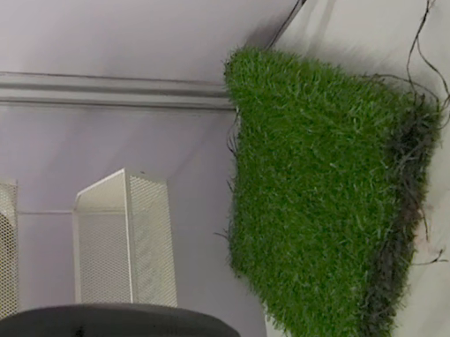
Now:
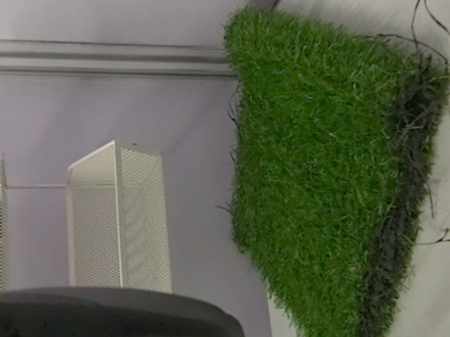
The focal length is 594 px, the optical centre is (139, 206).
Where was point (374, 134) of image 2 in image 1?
[373, 164]
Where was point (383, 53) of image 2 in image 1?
[380, 91]
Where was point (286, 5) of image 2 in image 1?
[283, 45]
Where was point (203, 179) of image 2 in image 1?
[201, 207]
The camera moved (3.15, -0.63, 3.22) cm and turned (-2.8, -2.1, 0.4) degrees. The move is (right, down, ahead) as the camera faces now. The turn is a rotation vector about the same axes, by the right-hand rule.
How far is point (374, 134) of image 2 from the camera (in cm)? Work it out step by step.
Match in image 1: (373, 164)
Lens distortion: small, but non-square pixels can throw off triangulation
Depth by eye: about 41.8 cm
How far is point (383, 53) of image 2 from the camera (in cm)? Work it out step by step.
Match in image 1: (380, 91)
Lens distortion: small, but non-square pixels can throw off triangulation
Depth by eye: about 41.7 cm
